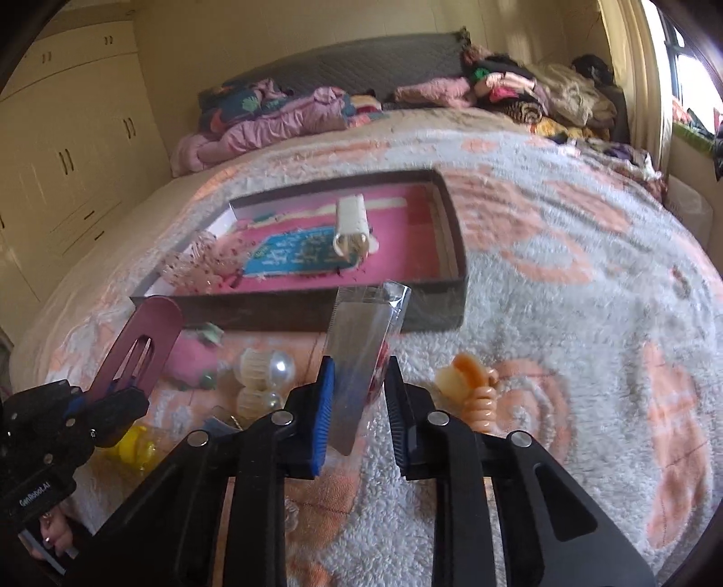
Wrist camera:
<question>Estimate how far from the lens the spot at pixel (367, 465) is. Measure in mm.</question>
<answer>The depth is 121 millimetres.</answer>
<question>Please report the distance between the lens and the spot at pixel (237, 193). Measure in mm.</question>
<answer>527 millimetres or so.</answer>
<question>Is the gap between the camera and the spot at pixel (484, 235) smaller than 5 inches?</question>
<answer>nope</answer>
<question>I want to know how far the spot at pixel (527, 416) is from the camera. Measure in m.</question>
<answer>It's about 0.115 metres away.</answer>
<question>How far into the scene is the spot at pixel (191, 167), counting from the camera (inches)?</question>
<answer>49.6 inches.</answer>
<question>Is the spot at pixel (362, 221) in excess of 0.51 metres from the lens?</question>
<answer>nope</answer>
